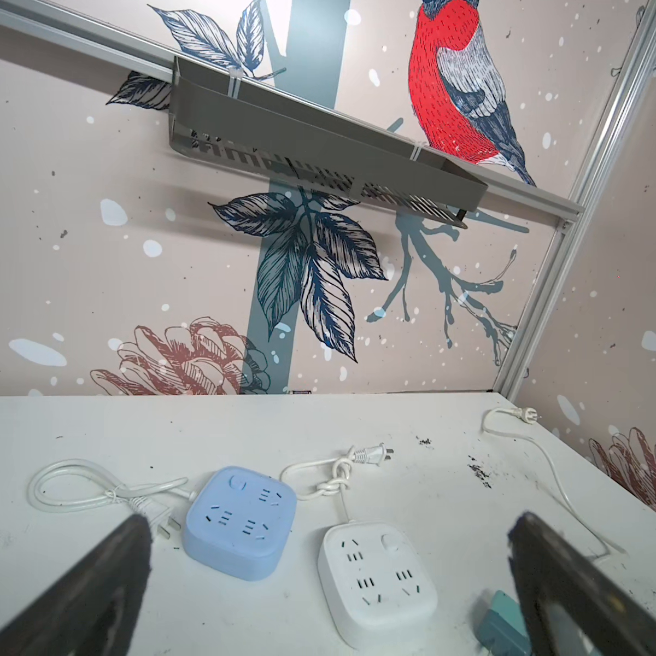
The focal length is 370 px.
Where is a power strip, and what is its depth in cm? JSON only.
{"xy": [380, 593], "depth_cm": 32.8}
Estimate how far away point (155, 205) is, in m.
0.498
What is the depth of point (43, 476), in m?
0.379
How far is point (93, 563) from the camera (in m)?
0.075
